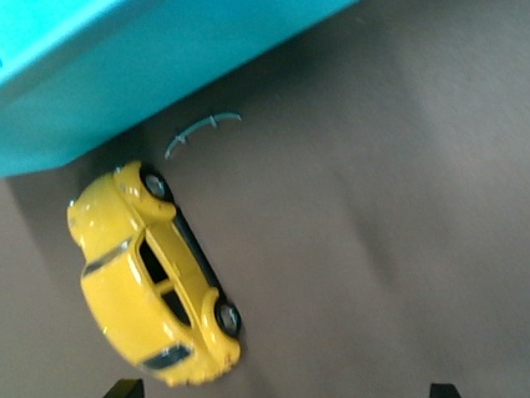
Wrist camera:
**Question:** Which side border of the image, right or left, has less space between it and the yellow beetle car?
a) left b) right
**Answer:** a) left

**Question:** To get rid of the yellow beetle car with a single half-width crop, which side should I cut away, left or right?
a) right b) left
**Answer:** b) left

